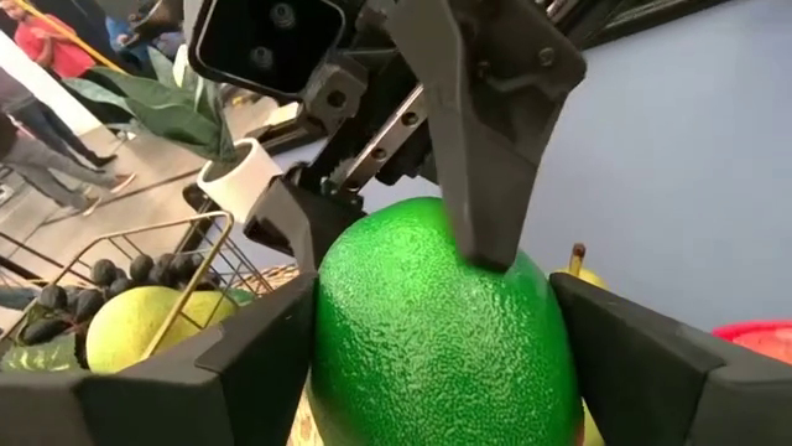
- Along the approach direction, how far is the green leaf near (47, 357) past the fingertips? Tell me briefly.
- The green leaf near (47, 357): 120 millimetres.
- What is the two-direction offset between the gripper axis and the green leaf near (47, 357)? Answer in a sentence.
- Jog 244 millimetres left and 116 millimetres down.
- distance gripper fingertips→the green fruit near (443, 369)? Tell me briefly.
- 34 millimetres away.
